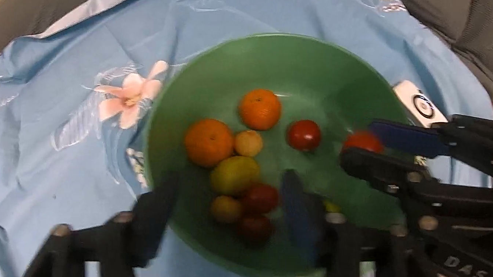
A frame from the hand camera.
How wide must the gripper open to fit around the yellow-green lemon? Report lengths in mm. Roughly is fine. Return JSON.
Answer:
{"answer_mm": 44}
I'd like the distance from the camera to the green bowl. Report lengths in mm. Roughly is fine. Return JSON.
Answer:
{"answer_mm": 213}
Tell which is farther away: the yellow-green lemon or the small yellow fruit. Return JSON.
Answer:
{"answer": "small yellow fruit"}
